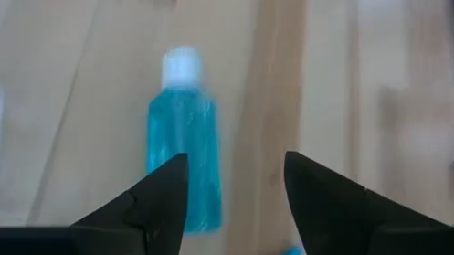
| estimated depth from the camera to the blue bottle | 6 inches. |
